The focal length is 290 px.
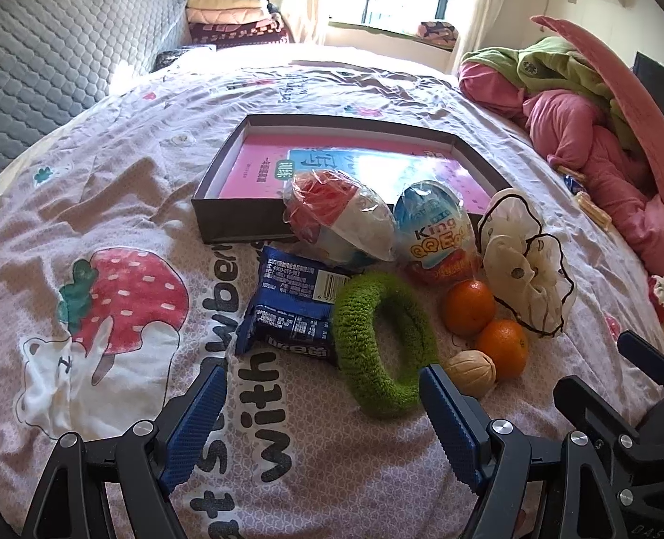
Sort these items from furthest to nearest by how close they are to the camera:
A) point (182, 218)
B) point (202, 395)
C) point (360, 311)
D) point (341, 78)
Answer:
point (341, 78)
point (182, 218)
point (360, 311)
point (202, 395)

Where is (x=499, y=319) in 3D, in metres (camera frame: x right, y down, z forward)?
(0.109, 0.031, 0.166)

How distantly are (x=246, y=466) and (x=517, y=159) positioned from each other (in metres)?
0.61

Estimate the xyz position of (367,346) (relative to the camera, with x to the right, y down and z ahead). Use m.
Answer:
(0.015, 0.033, 0.122)

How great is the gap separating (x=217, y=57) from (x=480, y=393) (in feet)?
3.78

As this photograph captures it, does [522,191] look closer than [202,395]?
No

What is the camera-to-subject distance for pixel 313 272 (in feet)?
0.55

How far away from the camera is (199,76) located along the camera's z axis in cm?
57.2

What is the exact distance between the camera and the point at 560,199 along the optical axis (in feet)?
1.21

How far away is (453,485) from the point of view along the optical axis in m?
0.11

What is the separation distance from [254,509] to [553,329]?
8.32 inches

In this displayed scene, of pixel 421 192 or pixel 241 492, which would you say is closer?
pixel 241 492

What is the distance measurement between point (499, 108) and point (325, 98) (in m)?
0.67

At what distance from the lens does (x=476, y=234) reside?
0.707 feet

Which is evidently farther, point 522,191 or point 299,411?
point 522,191

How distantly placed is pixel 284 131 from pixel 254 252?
0.773 feet

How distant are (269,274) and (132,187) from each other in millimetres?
218

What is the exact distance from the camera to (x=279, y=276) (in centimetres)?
16.1

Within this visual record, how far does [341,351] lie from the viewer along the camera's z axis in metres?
0.12

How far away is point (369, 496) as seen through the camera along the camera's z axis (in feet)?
0.34

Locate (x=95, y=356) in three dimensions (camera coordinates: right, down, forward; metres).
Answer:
(-0.141, 0.049, 0.126)

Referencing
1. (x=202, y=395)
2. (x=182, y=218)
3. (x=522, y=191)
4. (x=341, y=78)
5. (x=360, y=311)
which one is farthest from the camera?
(x=341, y=78)

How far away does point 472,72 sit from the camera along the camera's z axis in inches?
31.26
